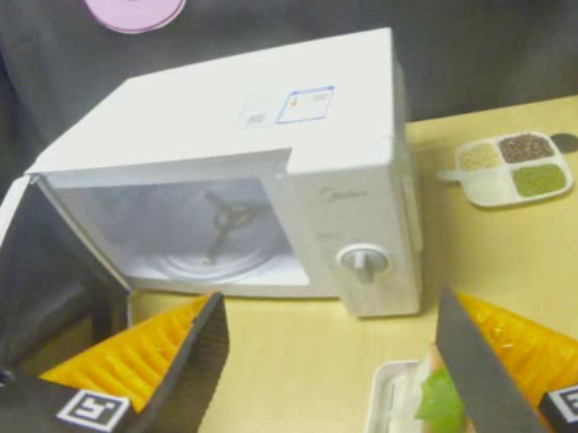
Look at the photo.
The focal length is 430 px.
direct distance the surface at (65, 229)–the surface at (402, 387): 17.0 inches
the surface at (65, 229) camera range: 19.2 inches
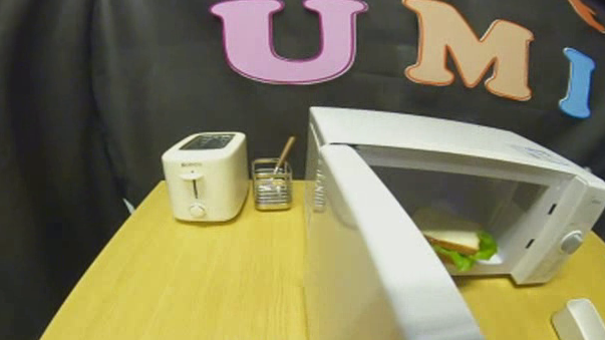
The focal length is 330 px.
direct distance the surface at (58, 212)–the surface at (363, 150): 24.4 inches
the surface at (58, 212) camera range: 20.8 inches
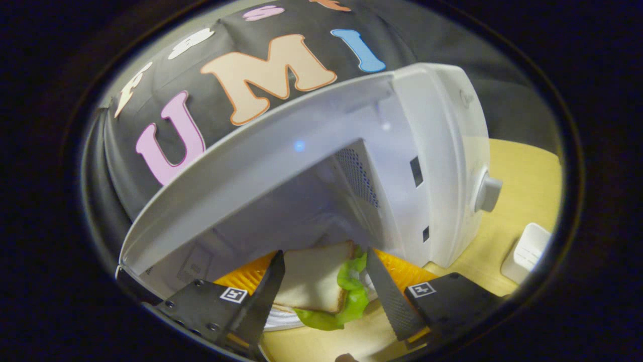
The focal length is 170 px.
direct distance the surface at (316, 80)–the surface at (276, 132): 19.0 inches
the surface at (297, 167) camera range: 2.8 inches
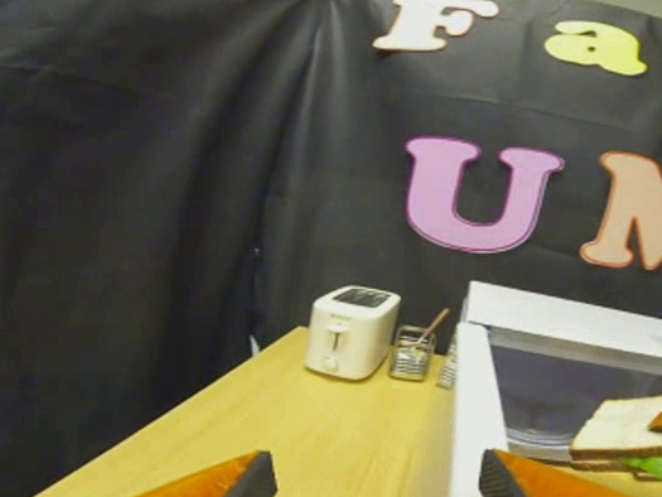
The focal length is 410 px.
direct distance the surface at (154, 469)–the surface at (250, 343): 23.4 inches
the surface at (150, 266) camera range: 26.1 inches
